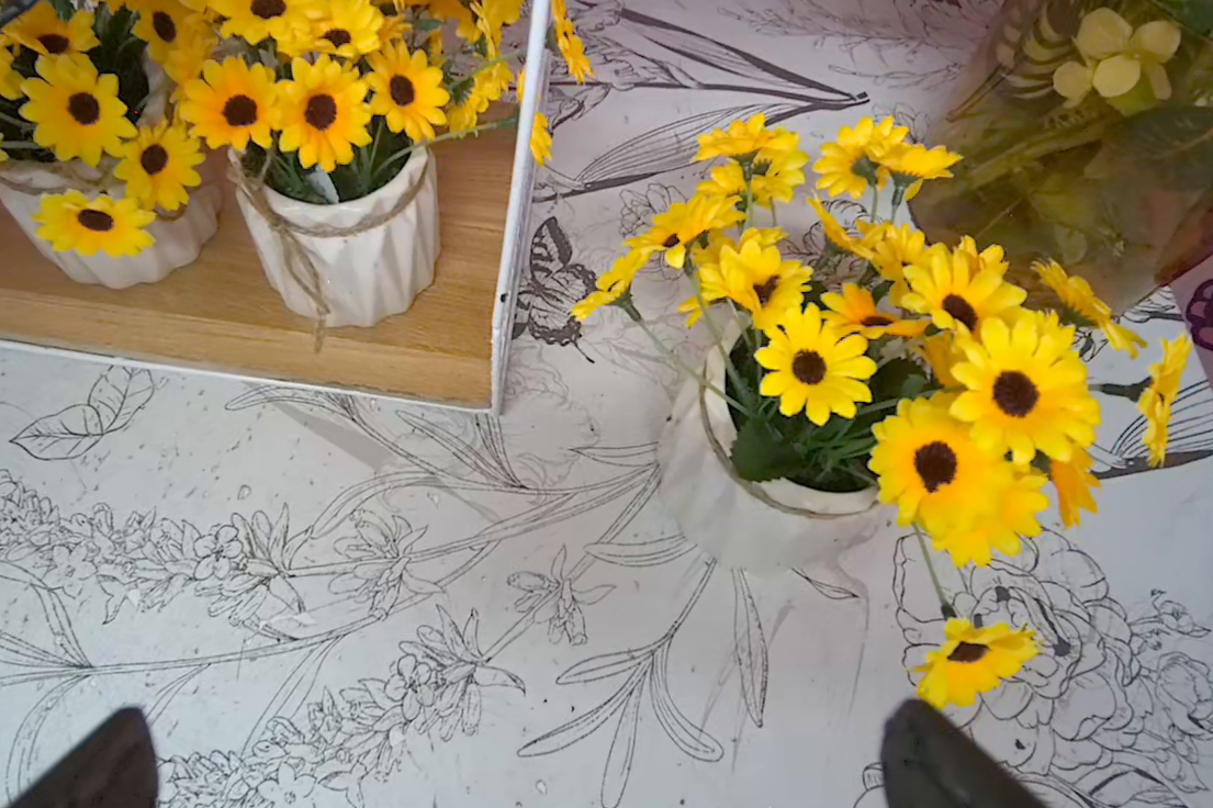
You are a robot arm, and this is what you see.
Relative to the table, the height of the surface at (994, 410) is 16.0 cm.
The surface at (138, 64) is 13.1 cm above the table.
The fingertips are 22.5 cm off the table.
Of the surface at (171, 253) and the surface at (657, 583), the surface at (171, 253) is higher.
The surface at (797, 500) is 7.5 cm above the table.
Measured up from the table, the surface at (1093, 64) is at 13.2 cm.
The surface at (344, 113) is 14.7 cm above the table.
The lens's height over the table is 33.3 cm.
